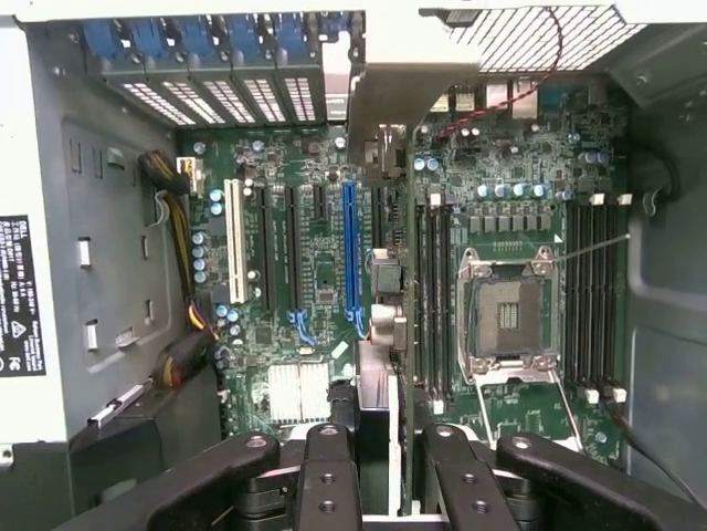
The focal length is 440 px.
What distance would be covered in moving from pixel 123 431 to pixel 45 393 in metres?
0.038

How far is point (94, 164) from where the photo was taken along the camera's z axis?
8.16 inches

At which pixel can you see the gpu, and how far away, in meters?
(376, 389), 0.123 meters

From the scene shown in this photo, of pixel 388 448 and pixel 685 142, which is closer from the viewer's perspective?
pixel 388 448

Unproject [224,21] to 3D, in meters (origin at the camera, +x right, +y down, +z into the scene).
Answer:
(-0.057, -0.111, 0.192)

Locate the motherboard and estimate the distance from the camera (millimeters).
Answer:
[320, 278], 320 millimeters

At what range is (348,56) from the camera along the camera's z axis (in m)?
0.204

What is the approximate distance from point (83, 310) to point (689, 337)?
344 millimetres

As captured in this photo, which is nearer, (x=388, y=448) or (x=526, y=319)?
(x=388, y=448)

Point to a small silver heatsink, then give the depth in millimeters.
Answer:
(297, 389), 323 millimeters

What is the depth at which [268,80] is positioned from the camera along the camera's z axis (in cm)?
21.8

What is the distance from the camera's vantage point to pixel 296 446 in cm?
11.0

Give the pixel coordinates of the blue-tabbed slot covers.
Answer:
(236,43)

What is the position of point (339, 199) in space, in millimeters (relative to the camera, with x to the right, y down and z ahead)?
(-9, -51, 315)

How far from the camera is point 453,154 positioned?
1.033ft

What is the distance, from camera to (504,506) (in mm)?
76

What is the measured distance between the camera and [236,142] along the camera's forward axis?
31.1cm

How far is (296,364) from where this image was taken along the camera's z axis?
1.062 ft

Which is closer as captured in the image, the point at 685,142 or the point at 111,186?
the point at 111,186

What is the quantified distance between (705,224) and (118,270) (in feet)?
1.100

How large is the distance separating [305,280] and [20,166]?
0.186m
